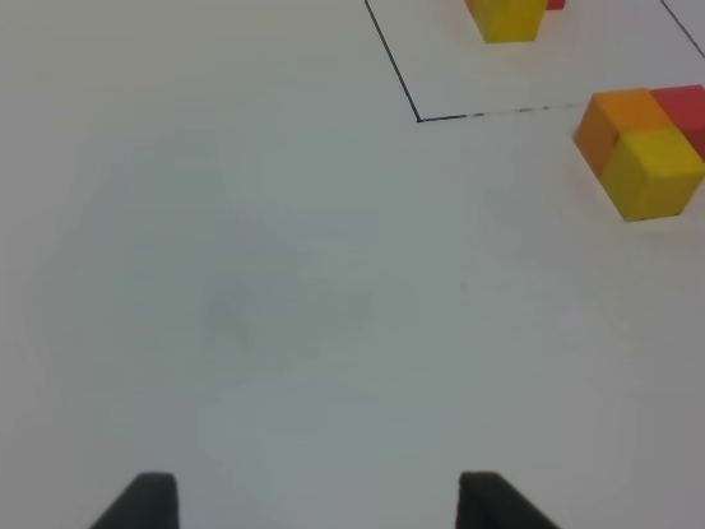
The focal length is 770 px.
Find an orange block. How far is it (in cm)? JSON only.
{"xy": [616, 114], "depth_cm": 50.5}
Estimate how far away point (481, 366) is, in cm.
42.6
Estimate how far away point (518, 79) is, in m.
0.586
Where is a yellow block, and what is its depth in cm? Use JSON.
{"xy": [652, 177], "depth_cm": 47.2}
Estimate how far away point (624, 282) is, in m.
0.469
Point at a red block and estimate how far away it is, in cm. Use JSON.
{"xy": [683, 102], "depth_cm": 51.0}
